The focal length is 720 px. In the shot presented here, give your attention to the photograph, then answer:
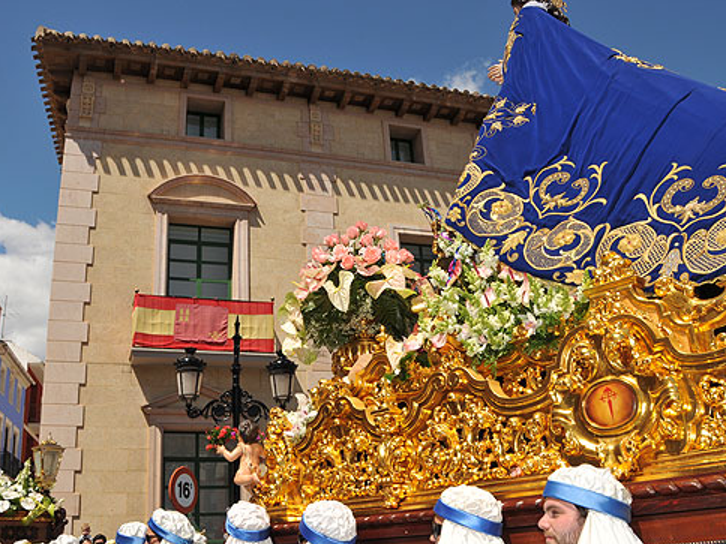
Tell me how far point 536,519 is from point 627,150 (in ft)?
6.54

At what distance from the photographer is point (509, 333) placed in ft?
10.9

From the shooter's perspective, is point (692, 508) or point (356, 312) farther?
point (356, 312)

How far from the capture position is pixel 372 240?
4771mm

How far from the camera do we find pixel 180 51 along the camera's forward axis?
55.7ft

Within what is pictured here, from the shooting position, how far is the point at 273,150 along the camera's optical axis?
58.4ft

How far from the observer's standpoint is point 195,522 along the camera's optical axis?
14.8m

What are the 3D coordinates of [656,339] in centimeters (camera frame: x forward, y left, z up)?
(277, -110, -25)

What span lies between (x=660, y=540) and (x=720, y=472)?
12.0 inches

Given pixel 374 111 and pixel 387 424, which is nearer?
pixel 387 424

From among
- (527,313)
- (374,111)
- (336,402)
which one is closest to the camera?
(527,313)

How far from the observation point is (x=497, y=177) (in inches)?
174

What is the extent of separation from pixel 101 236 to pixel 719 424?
15.0 meters

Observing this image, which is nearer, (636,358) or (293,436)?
(636,358)

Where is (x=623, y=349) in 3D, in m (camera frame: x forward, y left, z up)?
(2.83, -1.00, -0.30)

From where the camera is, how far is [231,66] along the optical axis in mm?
17522

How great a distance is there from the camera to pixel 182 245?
16.7m

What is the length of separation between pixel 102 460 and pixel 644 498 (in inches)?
531

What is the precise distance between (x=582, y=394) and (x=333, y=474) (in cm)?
168

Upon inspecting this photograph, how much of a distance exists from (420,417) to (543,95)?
240cm

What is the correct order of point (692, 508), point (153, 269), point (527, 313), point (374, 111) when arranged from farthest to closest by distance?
1. point (374, 111)
2. point (153, 269)
3. point (527, 313)
4. point (692, 508)

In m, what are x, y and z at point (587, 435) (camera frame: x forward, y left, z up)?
(2.85, -0.87, -0.63)

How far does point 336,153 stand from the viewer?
728 inches
